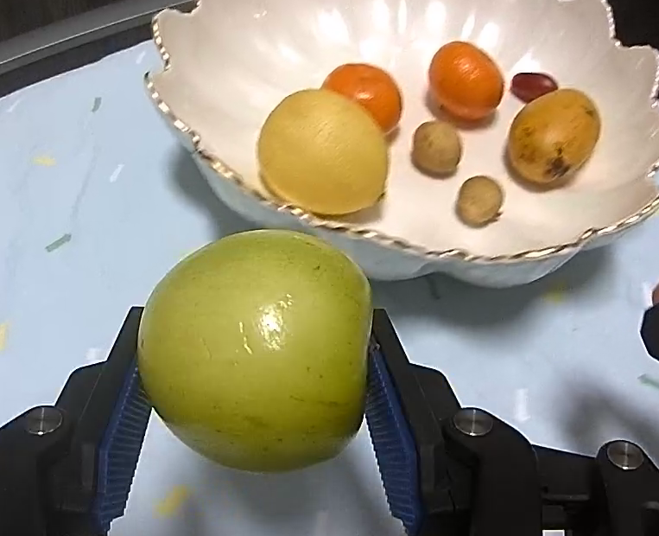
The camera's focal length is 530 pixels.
**Question:** Which is at a greater distance from the camera, the surface at (85, 354) or the surface at (554, 463)?
**Answer:** surface at (85, 354)

**Question:** Work out whether the surface at (300, 149) or the surface at (629, 135) is the more distant one.
**Answer:** surface at (629, 135)

**Question:** What is the depth value of the surface at (588, 175) in inches? Leave out the unit.
**Answer:** 10.6

**Question:** I need to know if the surface at (218, 28) is closer than 20 in to the camera. Reply YES or NO.
**Answer:** YES

**Question:** How far is the surface at (490, 227) from me, looking through this camera in inches? Leave out the unit.
**Answer:** 10.1

